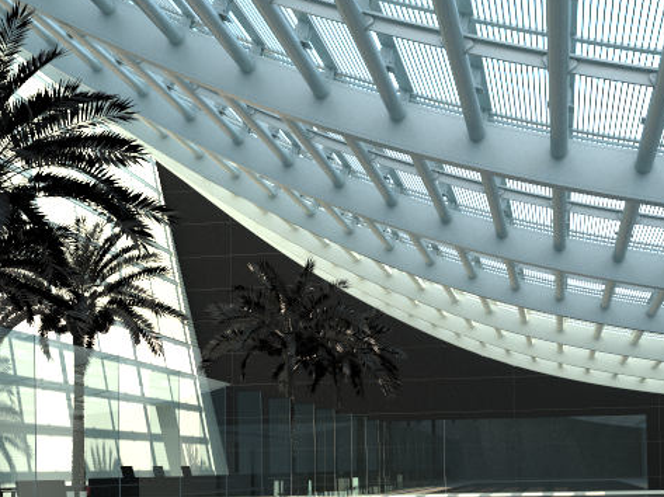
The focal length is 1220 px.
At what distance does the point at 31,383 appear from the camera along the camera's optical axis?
14755 mm

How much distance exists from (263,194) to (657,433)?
21.8 metres

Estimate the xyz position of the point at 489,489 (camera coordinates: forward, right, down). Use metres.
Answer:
(42.49, 5.57, 8.48)

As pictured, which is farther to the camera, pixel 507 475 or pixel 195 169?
pixel 507 475

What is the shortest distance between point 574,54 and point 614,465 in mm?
32846

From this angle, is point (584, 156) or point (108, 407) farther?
point (108, 407)

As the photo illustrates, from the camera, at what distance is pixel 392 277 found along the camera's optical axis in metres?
32.9

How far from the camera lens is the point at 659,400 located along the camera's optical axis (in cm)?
4324

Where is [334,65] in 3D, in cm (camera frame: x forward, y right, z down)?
(1473, 4, -209)

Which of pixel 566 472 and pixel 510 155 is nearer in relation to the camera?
pixel 510 155

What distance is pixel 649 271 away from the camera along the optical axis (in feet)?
64.6

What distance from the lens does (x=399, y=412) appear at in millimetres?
44872

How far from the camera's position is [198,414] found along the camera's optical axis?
21408 mm

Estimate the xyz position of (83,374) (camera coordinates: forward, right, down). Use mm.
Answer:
(16378, -3323, 1685)

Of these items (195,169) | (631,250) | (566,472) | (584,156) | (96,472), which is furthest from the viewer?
(566,472)

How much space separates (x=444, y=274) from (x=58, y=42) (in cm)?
927

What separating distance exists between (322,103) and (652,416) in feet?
104

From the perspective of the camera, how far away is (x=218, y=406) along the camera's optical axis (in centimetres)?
2267

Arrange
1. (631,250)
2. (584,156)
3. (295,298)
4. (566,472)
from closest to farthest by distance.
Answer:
(584,156), (631,250), (295,298), (566,472)

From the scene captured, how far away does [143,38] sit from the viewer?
15.3 metres

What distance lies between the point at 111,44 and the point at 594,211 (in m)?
6.80

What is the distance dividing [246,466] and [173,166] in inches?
487

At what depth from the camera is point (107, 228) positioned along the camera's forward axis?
40.0 m
